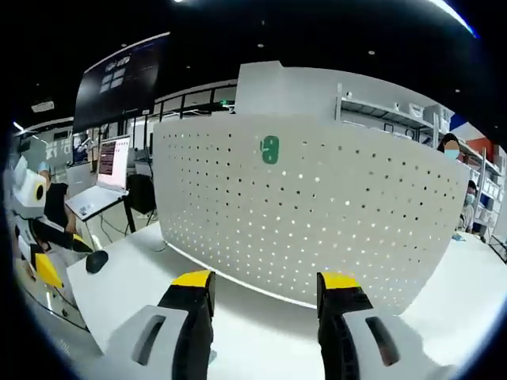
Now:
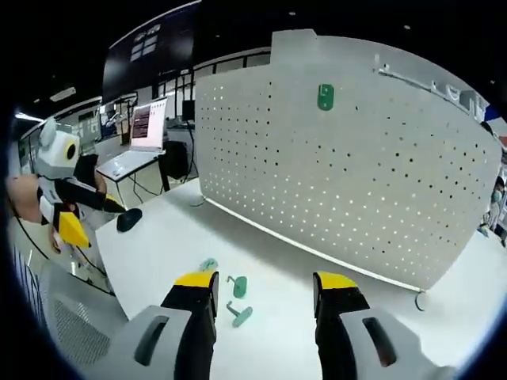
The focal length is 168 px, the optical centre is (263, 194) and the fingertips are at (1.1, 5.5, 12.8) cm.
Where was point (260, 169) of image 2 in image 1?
[215, 215]
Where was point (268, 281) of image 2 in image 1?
[229, 325]
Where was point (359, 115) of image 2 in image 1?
[305, 163]
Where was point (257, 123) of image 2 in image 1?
[211, 171]
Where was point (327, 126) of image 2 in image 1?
[274, 175]
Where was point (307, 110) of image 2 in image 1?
[253, 163]
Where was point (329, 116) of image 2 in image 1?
[274, 168]
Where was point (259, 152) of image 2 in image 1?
[214, 198]
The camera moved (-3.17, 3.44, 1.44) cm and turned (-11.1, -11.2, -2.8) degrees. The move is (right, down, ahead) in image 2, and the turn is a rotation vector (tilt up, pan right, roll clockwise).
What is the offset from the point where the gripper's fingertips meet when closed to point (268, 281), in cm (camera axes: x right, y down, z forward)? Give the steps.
In image 1: (229, 325)
Lens distortion: too large to triangulate
Depth by eye ≈ 28.8 cm
Right of the camera ≈ 0.8 cm
Down from the camera ≈ 16.5 cm
Offset = (right, down, depth) - fingertips = (0.8, 16.5, 28.8) - (1.1, 5.5, 12.8) = (-0.3, 11.0, 16.0) cm
Between the fingers? no
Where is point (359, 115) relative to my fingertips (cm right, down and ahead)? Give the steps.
In image 1: (305, 163)
Lens distortion: too large to triangulate
Depth by eye ≈ 20.0 cm
Right of the camera ≈ 14.2 cm
Down from the camera ≈ -11.9 cm
Offset = (right, down, depth) - fingertips = (14.2, -11.9, 20.0) - (1.1, 5.5, 12.8) = (13.1, -17.4, 7.2) cm
Between the fingers? no
